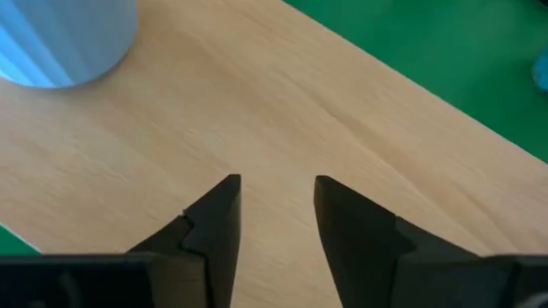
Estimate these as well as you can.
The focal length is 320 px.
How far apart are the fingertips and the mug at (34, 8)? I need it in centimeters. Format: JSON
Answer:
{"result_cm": 10.5}
